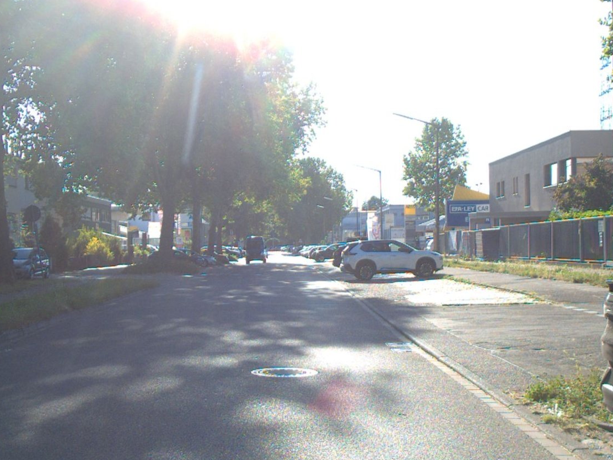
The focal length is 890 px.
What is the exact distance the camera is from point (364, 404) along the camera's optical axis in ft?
30.0

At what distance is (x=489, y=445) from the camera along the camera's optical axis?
7149mm

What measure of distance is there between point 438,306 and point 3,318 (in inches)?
401

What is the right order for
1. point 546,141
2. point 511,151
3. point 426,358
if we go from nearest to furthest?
point 426,358
point 546,141
point 511,151

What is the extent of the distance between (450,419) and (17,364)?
7297mm

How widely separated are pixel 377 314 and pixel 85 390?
37.4ft

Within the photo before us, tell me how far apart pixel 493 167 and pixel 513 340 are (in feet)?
205

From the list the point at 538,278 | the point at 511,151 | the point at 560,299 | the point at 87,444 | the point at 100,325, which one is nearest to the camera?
the point at 87,444

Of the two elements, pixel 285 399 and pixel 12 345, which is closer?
pixel 285 399

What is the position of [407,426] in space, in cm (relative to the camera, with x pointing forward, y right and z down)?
(785, 89, 166)

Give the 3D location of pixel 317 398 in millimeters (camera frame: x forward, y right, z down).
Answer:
(9300, 116, 1683)

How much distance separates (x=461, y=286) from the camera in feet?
96.5

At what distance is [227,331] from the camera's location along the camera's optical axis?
1688 centimetres

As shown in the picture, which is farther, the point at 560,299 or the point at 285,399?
the point at 560,299

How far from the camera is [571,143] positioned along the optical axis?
55.7 metres

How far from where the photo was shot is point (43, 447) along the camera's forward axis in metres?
7.10

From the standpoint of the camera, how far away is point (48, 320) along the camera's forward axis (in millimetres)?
19541

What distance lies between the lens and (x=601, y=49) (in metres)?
24.3

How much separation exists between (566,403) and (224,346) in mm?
6987

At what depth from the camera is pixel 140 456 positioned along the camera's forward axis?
6.63 meters

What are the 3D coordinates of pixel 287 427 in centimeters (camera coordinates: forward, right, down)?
(779, -17, 165)

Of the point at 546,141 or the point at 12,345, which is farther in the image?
the point at 546,141

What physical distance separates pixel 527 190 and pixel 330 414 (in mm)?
60294
